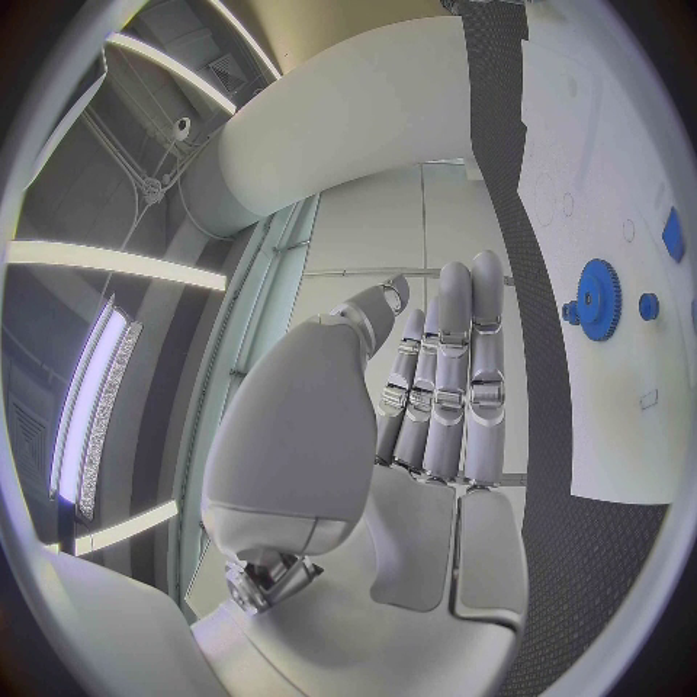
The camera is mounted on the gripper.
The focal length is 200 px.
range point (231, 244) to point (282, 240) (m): 0.64
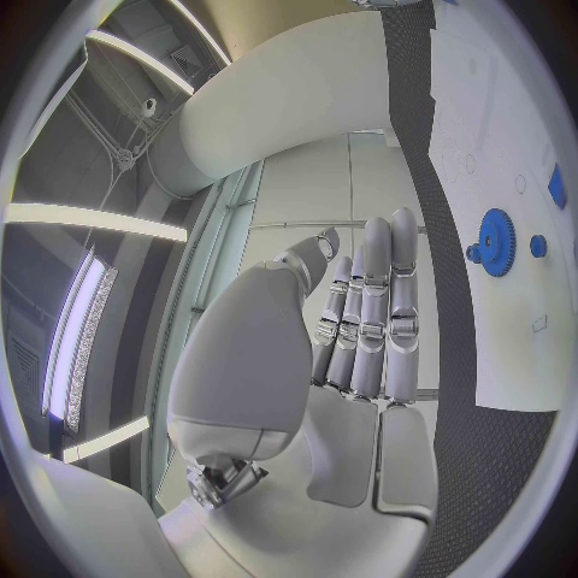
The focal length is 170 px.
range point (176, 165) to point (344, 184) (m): 1.71
